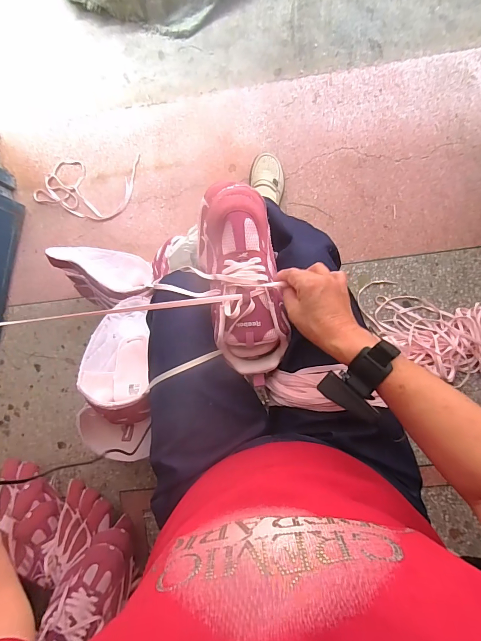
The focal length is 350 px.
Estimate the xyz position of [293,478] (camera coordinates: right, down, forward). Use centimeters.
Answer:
(5.3, 15.8, 34.4)

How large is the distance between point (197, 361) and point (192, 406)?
62 mm

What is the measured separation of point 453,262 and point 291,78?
2.222ft

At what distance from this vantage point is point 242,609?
0.194 m

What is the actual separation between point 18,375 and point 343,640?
3.421 ft

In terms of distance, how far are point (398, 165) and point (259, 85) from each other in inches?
17.77

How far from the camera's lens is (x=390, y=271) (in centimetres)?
90.7

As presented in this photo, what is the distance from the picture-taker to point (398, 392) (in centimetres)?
33.7

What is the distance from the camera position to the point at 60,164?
98.6 centimetres

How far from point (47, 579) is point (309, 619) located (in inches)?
37.98

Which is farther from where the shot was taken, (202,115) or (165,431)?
(202,115)

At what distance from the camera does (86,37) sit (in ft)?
3.540

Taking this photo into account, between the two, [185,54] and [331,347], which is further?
[185,54]

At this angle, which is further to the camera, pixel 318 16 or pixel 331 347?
pixel 318 16

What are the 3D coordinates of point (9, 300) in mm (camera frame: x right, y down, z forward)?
(-655, -56, 978)

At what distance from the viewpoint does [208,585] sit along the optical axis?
0.207 meters

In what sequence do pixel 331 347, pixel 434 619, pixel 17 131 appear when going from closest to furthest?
pixel 434 619
pixel 331 347
pixel 17 131

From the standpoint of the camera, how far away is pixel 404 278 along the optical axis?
0.907 meters

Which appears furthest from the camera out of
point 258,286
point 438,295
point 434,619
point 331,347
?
point 438,295

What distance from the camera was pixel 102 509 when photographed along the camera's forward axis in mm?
865

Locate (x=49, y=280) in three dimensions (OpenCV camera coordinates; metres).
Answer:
(-0.541, -0.112, 0.976)

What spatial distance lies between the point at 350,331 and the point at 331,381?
6.1 centimetres

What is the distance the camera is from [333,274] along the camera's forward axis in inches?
17.46
